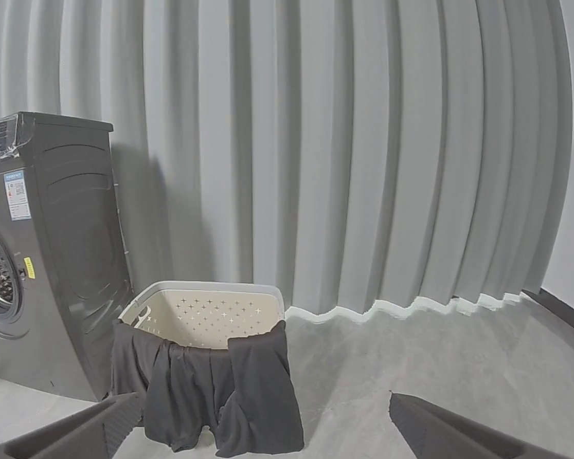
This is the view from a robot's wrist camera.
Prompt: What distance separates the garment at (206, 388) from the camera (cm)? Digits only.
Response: 47.9

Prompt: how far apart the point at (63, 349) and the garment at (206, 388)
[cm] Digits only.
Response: 44.3

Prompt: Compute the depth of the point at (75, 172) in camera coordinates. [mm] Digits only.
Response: 595

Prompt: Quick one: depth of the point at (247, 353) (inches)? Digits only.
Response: 18.5

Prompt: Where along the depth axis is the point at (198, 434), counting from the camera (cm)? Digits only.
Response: 48.2

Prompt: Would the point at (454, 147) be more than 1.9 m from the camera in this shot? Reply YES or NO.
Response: NO

